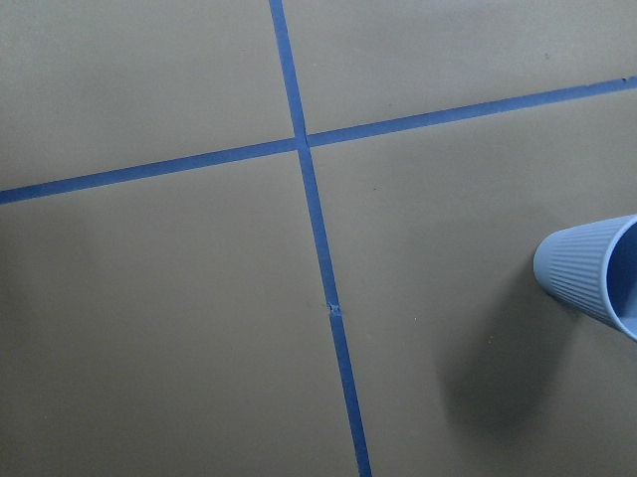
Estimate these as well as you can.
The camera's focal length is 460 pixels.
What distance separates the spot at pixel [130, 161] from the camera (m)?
roughly 0.360m
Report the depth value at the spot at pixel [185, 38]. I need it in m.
roughly 0.359m
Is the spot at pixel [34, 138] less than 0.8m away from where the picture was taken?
yes
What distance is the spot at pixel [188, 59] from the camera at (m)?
roughly 0.359m
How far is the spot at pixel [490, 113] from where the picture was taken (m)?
roughly 0.370m
